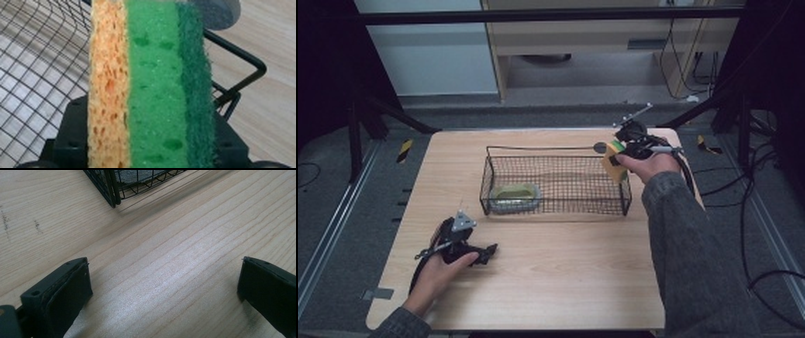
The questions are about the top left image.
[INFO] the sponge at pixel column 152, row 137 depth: 6.5cm.
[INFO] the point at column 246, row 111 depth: 27.2cm.
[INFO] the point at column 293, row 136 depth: 27.1cm.
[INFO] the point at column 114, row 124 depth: 6.6cm.
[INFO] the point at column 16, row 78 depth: 24.8cm.
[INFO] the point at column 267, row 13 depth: 30.8cm.
